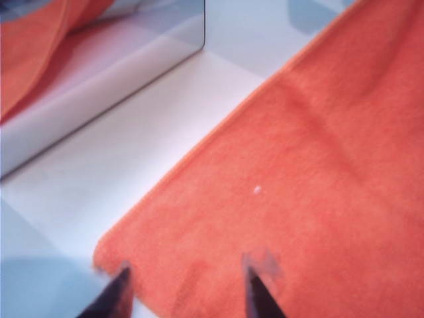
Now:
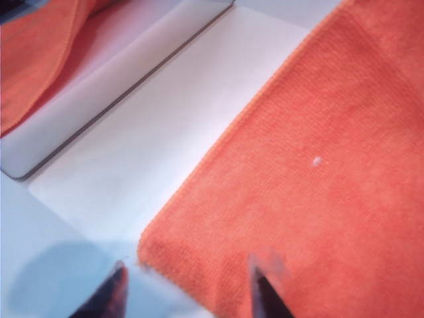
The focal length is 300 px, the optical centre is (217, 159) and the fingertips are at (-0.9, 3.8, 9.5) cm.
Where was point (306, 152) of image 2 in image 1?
[249, 181]
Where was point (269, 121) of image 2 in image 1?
[221, 153]
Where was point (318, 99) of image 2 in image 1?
[262, 140]
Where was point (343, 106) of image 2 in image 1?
[281, 147]
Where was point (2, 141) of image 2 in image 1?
out of view
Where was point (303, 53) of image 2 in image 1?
[251, 102]
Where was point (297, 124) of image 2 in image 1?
[243, 157]
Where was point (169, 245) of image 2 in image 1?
[122, 252]
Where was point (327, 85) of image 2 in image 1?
[269, 129]
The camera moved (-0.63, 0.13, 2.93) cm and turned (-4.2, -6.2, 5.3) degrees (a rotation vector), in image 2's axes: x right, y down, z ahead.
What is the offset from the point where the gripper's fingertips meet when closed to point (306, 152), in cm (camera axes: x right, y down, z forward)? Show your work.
In image 1: (249, 181)
Lens distortion: small
Without the rotation = (249, 181) rotated by (4.2, 6.2, -5.3) degrees = (283, 155)
Disparity in x = 283 - 306 = -23 px
Pixels from centre = 283 - 217 = 66 px
Depth = (focal length × move right - pixels from centre × move ahead) / disparity = (300 × (-0.63) - 66 × 2.93) / (-23) = (-189 - 193.38) / (-23) = -382.38 / (-23) = 16.6 cm
Right of the camera = (x - centre x) × depth / focal length = (306 - 217) × 16.6 / 300 = 4.9 cm
Down from the camera = (y - centre y) × depth / focal length = (152 - 159) × 16.6 / 300 = -0.4 cm
Offset = (right, down, depth) - fingertips = (4.9, -0.4, 16.6) - (-0.9, 3.8, 9.5) = (5.8, -4.2, 7.1) cm
Between the fingers? no
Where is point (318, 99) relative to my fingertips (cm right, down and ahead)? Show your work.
In image 1: (262, 140)
Lens distortion: small
Without the rotation = (262, 140) rotated by (4.2, 6.2, -5.3) degrees = (293, 111)
Disparity in x = 293 - 318 = -25 px
Pixels from centre = 293 - 217 = 76 px
Depth = (focal length × move right - pixels from centre × move ahead) / disparity = (300 × (-0.63) - 76 × 2.93) / (-25) = (-189 - 222.68) / (-25) = -411.68 / (-25) = 16.5 cm
Right of the camera = (x - centre x) × depth / focal length = (318 - 217) × 16.5 / 300 = 5.6 cm
Down from the camera = (y - centre y) × depth / focal length = (99 - 159) × 16.5 / 300 = -3.3 cm
Offset = (right, down, depth) - fingertips = (5.6, -3.3, 16.5) - (-0.9, 3.8, 9.5) = (6.5, -7.1, 7.0) cm
Between the fingers? no
